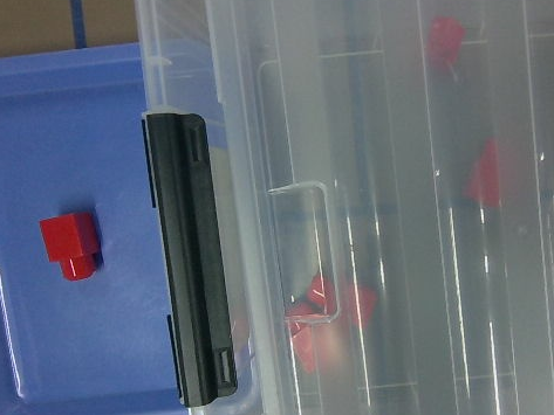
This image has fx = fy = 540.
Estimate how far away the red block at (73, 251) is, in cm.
48.9
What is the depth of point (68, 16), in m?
0.478
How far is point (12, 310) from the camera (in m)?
0.506
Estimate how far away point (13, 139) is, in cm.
48.8
